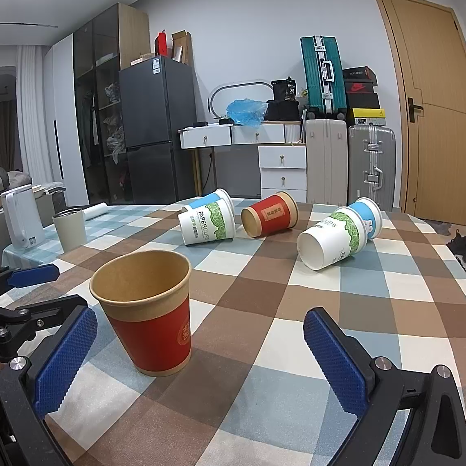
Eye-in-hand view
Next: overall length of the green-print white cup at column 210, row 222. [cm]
Around 8.6cm
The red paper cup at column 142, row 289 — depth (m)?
Around 0.205m
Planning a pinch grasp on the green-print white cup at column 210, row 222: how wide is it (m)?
Around 0.059m
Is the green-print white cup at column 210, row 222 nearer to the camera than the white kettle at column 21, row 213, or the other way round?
The green-print white cup
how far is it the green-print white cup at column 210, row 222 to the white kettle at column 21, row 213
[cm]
Around 72.5cm
